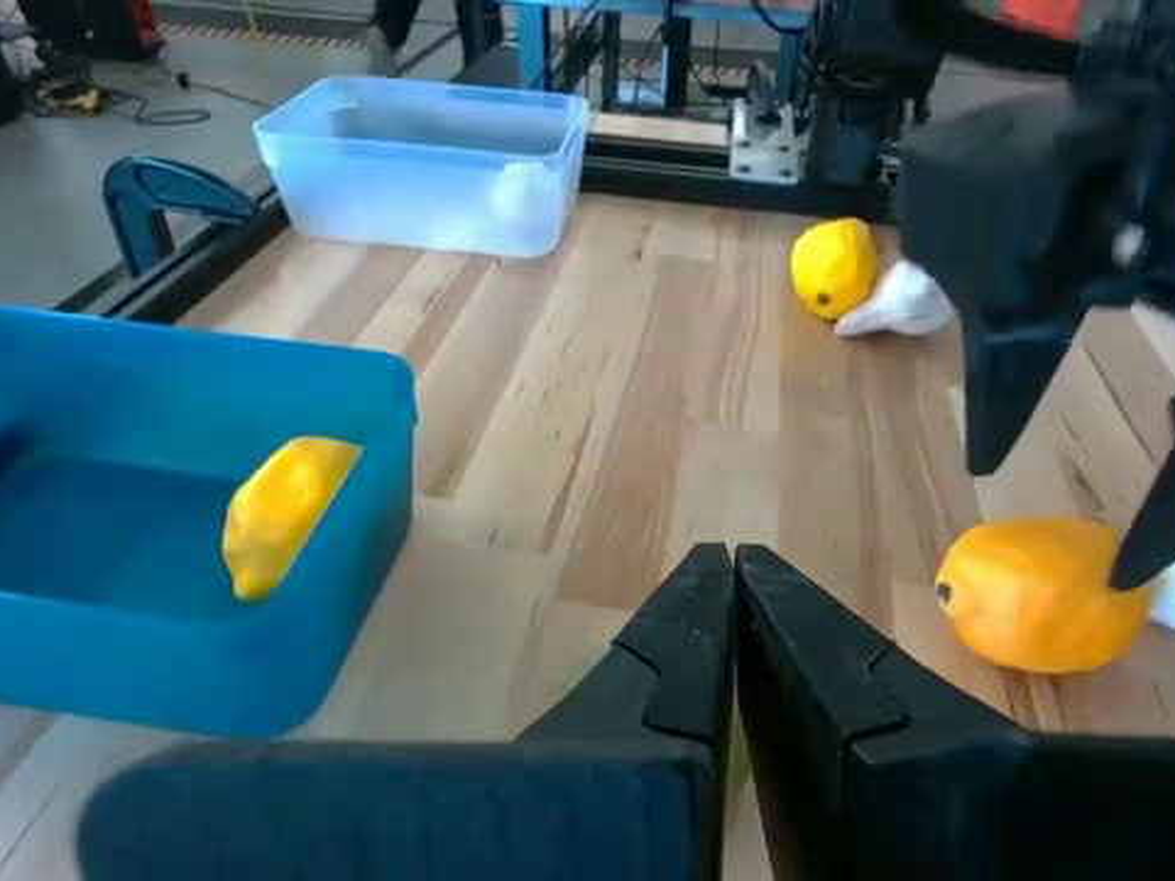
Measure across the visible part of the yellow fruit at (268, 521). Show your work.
Physical span ~ 5.5 cm
Edges: (231, 579), (323, 437)
Span in pixels = sqrt((323 - 231)**2 + (579 - 437)**2) = 169 px
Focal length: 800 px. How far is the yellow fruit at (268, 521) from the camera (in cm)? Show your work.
Distance from the camera = focal length * physical span / span in pixels = 800 * 5.5 / 169 = 26.0 cm
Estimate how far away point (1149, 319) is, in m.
0.483
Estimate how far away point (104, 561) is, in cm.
28.9
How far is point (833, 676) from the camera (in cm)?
6.8
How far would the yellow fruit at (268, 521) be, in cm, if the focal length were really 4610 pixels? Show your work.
Distance from the camera = focal length * physical span / span in pixels = 4610 * 5.5 / 169 = 150.0 cm
